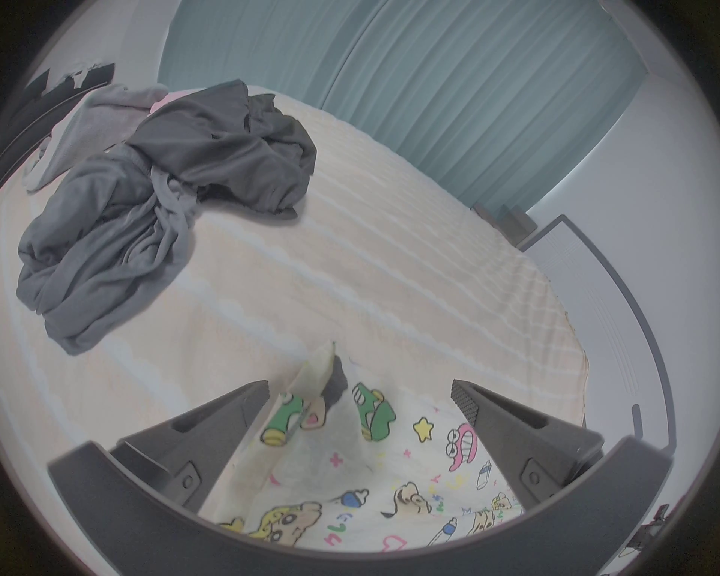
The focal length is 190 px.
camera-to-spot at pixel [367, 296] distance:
22 centimetres
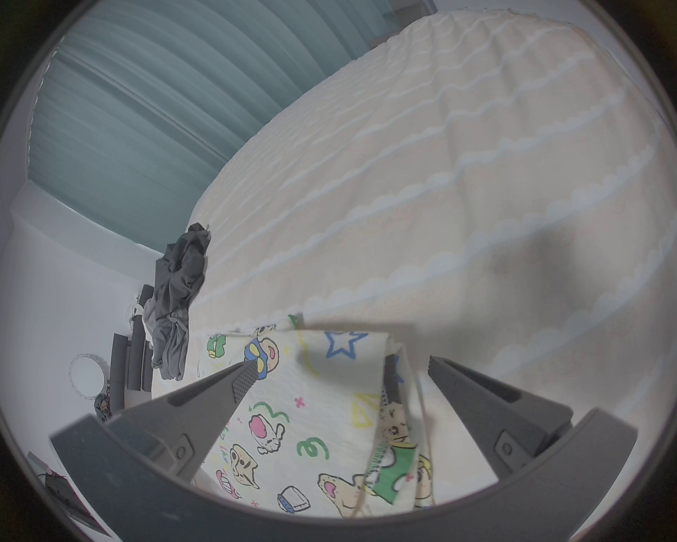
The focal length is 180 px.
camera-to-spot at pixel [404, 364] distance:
11 centimetres
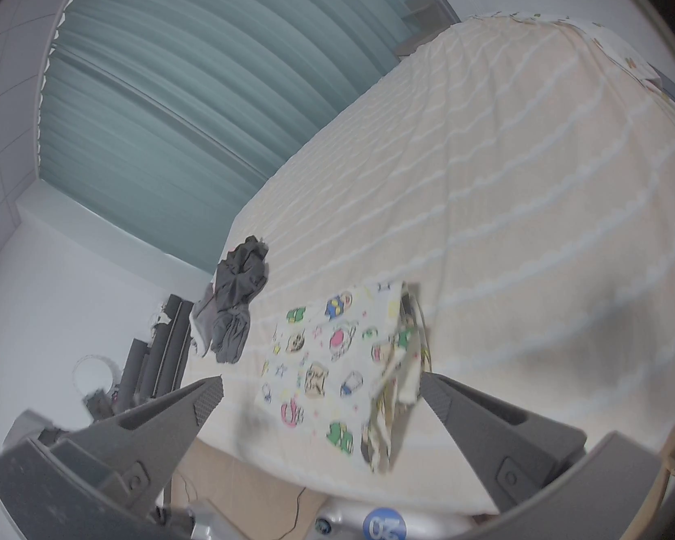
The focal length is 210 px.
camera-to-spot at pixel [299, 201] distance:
76 centimetres
